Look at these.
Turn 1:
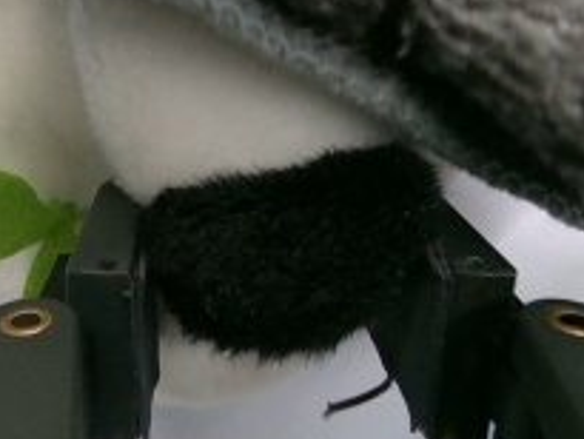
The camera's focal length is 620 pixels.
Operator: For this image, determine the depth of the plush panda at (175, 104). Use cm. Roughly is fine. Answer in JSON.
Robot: {"result_cm": 8}
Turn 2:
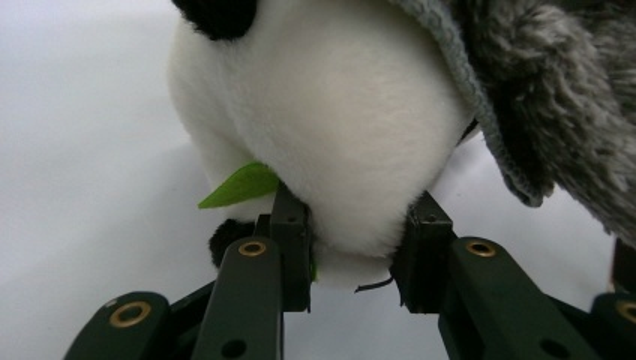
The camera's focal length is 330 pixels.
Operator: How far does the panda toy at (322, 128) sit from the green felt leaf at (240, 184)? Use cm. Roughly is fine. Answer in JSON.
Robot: {"result_cm": 4}
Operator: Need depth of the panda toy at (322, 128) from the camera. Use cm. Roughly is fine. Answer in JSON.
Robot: {"result_cm": 8}
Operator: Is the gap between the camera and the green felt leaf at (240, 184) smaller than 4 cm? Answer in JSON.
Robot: {"result": false}
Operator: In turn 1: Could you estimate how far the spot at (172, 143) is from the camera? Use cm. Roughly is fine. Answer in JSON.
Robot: {"result_cm": 8}
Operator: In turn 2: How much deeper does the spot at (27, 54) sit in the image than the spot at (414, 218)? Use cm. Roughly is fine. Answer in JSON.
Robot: {"result_cm": 9}
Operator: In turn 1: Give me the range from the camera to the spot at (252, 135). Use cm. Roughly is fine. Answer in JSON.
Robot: {"result_cm": 8}
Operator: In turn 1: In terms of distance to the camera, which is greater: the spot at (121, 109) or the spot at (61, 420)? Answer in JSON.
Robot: {"result": "spot at (121, 109)"}
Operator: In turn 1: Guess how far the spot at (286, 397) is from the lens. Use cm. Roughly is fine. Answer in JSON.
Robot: {"result_cm": 17}
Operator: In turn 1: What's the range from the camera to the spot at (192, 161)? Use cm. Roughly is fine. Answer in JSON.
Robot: {"result_cm": 8}
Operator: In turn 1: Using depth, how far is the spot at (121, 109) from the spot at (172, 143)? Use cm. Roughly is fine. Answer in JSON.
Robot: {"result_cm": 1}
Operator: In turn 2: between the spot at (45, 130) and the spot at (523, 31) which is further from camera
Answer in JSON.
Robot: {"result": "spot at (45, 130)"}
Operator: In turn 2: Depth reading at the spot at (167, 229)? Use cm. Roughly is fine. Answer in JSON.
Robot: {"result_cm": 15}
